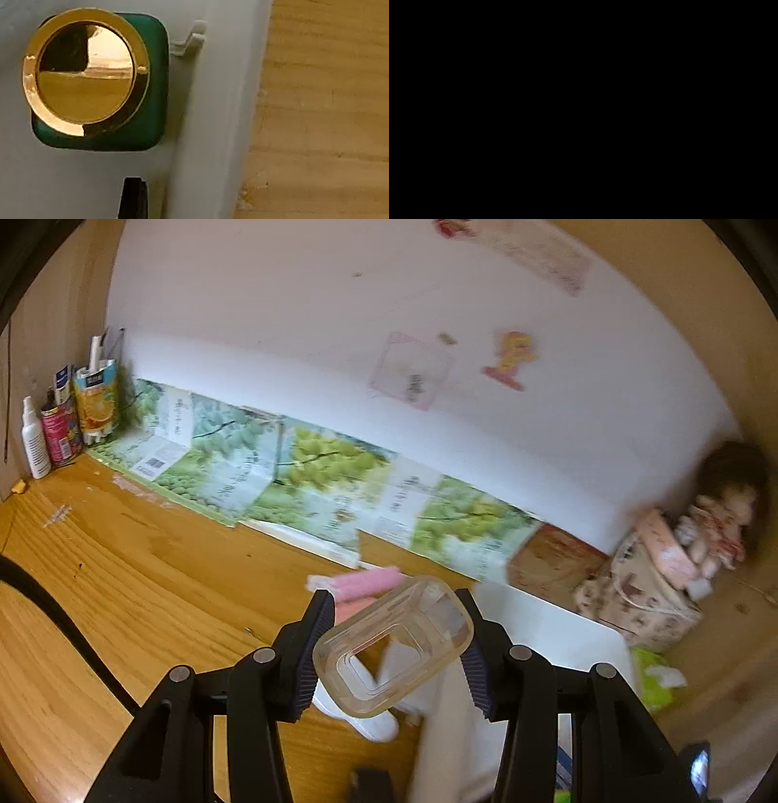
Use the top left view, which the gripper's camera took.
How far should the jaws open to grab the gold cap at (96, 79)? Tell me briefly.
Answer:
The breadth of the gold cap at (96, 79) is about 3.3 cm.
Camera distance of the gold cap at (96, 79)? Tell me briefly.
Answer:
The estimated depth of the gold cap at (96, 79) from the camera is 10.6 cm.
